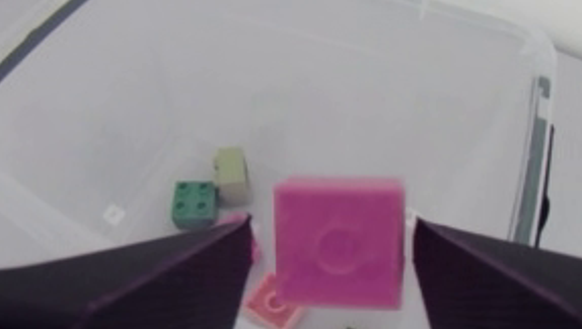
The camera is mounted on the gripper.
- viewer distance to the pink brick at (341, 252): 124 mm
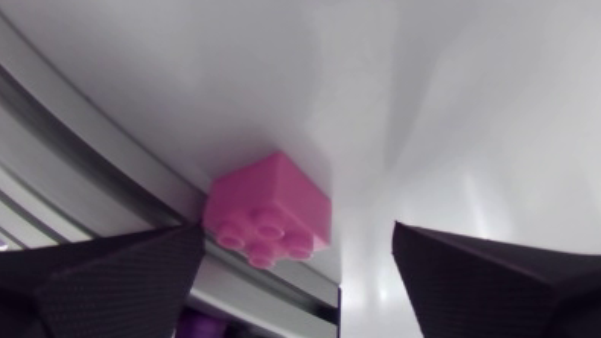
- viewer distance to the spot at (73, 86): 93 mm
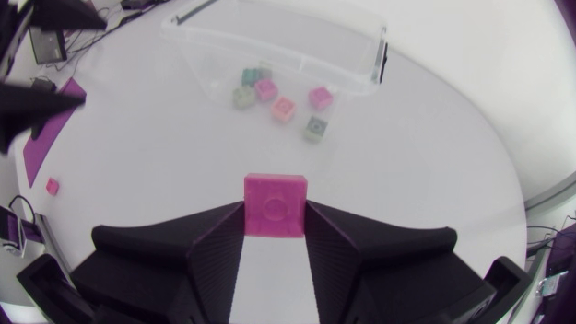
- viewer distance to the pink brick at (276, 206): 99 mm
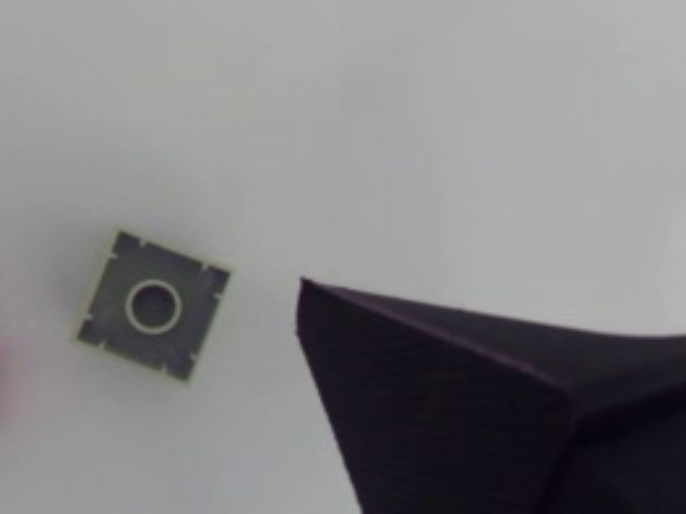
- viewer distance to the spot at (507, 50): 191 mm
